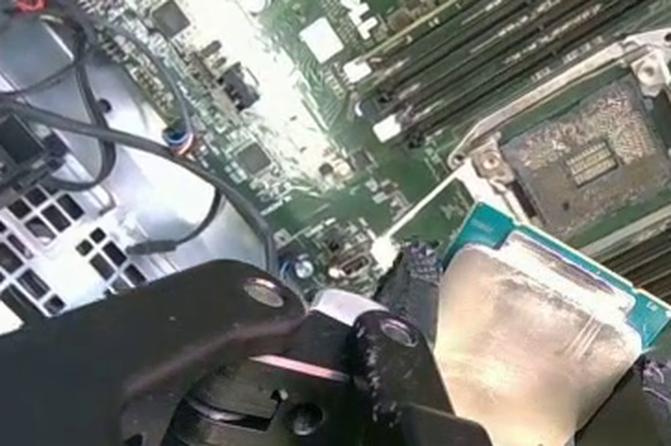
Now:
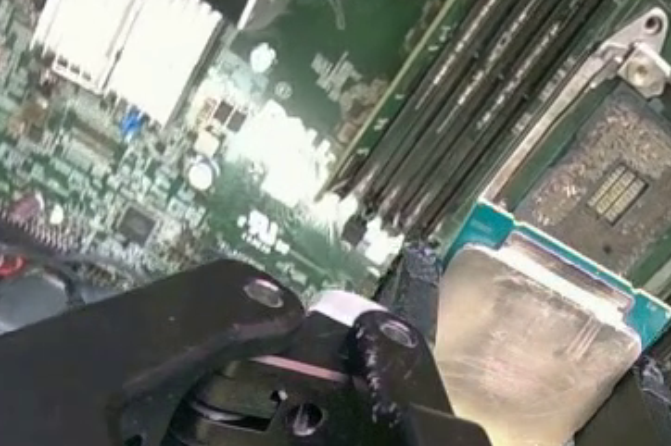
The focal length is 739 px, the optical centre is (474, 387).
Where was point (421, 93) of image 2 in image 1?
[472, 13]
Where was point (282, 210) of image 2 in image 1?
[310, 60]
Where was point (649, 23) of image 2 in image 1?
[668, 36]
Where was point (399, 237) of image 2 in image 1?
[405, 126]
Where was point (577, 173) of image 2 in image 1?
[568, 133]
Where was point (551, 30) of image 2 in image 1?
[593, 8]
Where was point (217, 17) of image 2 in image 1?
out of view
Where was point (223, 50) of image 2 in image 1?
out of view
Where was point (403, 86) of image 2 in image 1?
out of view
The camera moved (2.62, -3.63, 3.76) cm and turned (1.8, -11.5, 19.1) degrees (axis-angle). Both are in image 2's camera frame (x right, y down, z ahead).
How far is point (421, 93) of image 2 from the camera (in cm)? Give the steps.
In image 1: (472, 13)
Lens distortion: small
With the camera's turn undone = (472, 13) rotated by (-1.8, 11.5, -19.1) degrees = (500, 37)
Disparity in x = 500 − 421 = 79 px
Pixels from centre = 500 − 474 = 26 px
Depth = (focal length × move right − pixels from centre × move ahead) ÷ disparity = (739 × 2.62 − 26 × 3.76) ÷ 79 = (1936.18 − 97.76) ÷ 79 = 1838.42 ÷ 79 = 23.3 cm
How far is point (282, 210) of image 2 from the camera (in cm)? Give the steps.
In image 1: (310, 60)
Lens distortion: small
With the camera's turn undone = (310, 60) rotated by (-1.8, 11.5, -19.1) degrees = (371, 142)
Disparity in x = 371 − 282 = 89 px
Pixels from centre = 371 − 474 = -103 px
Depth = (focal length × move right − pixels from centre × move ahead) ÷ disparity = (739 × 2.62 − (-103) × 3.76) ÷ 89 = (1936.18 − (-387.28)) ÷ 89 = 2323.46 ÷ 89 = 26.1 cm
